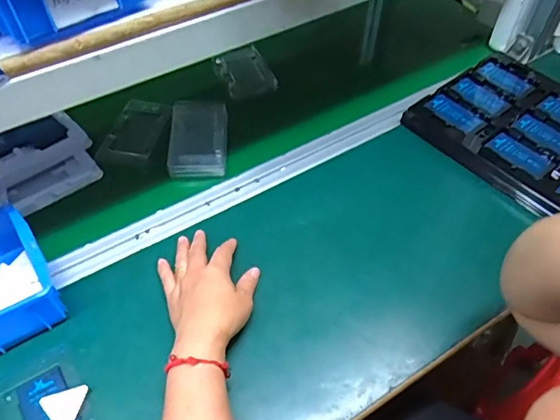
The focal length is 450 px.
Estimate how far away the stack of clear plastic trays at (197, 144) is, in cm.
63.4
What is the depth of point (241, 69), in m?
0.720
